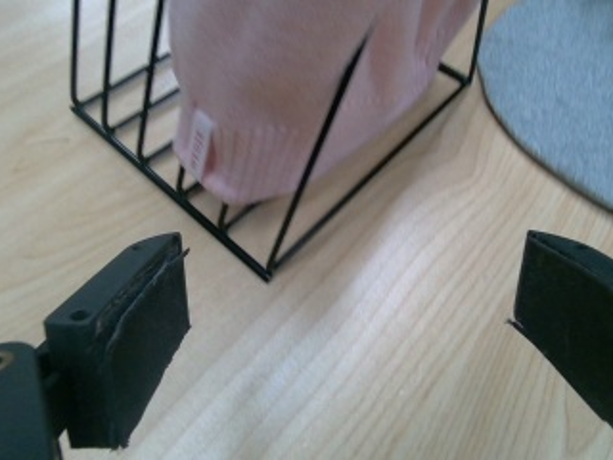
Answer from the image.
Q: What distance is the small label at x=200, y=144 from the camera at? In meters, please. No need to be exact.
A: Close to 0.17 m.
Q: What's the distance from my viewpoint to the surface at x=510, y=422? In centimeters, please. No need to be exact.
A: I'd say 17 cm.
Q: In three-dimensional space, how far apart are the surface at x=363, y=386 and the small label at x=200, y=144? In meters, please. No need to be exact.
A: Around 0.12 m, point to point.
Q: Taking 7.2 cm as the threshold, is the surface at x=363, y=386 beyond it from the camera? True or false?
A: true
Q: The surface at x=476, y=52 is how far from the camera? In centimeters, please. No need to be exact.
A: Around 28 cm.
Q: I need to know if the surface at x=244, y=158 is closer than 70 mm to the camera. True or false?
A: false
